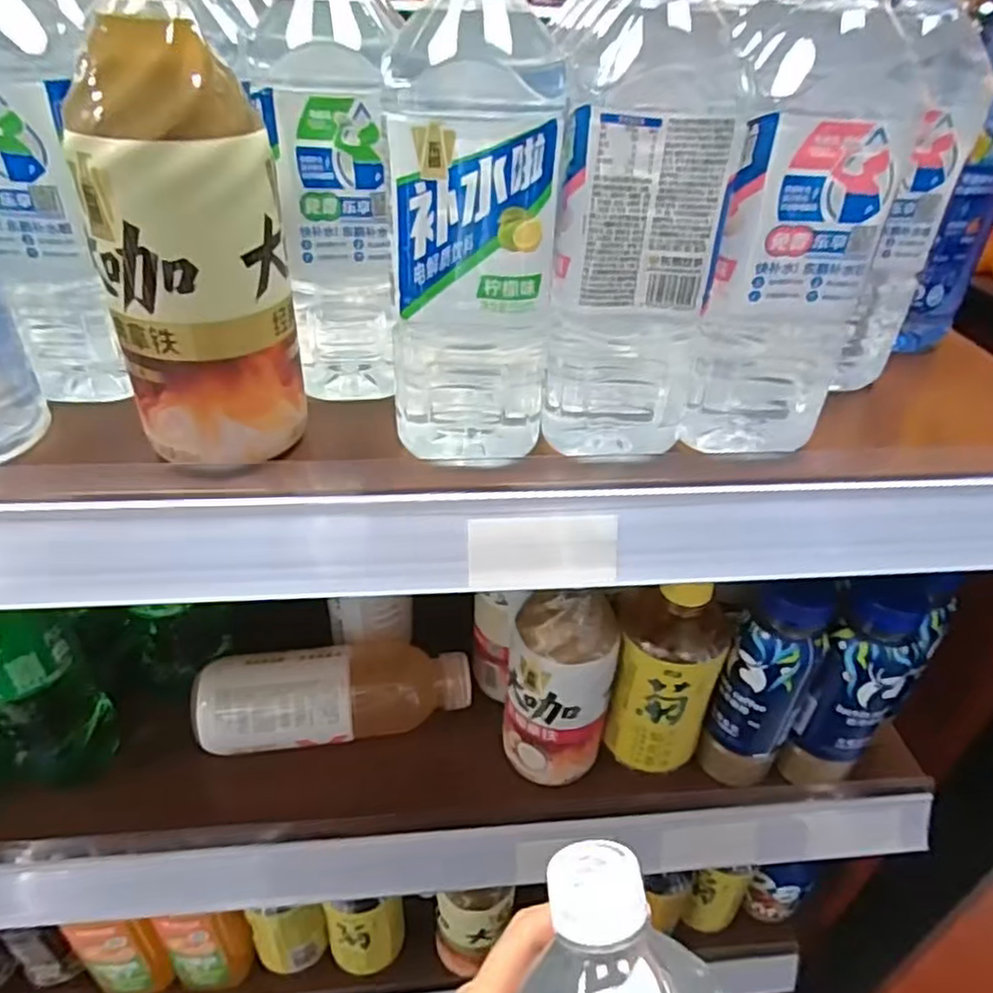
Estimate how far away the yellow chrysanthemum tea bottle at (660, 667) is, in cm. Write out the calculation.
Edge pixels: (680, 583), (656, 774)
True span ~ 12.5 cm
Span in the image = sqrt((680 - 656)**2 + (774 - 583)**2) = 193 px
Focal length ~ 680 px
Depth = focal length * true span / span in the image = 680 * 12.5 / 193 = 44.0 cm
